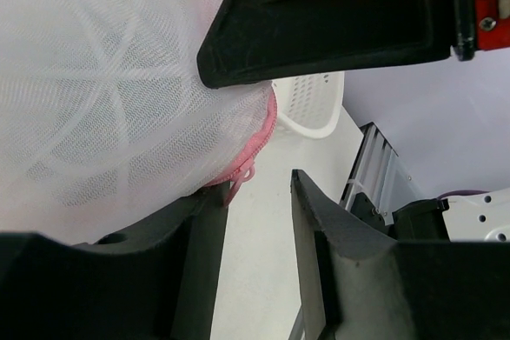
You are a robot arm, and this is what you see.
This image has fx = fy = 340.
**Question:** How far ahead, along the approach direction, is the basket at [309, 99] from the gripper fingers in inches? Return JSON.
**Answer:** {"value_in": 9.6}

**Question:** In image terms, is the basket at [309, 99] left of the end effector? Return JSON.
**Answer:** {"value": false}

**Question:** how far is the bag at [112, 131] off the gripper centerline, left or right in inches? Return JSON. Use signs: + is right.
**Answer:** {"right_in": -1.9}

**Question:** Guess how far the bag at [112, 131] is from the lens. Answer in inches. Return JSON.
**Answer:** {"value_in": 4.5}

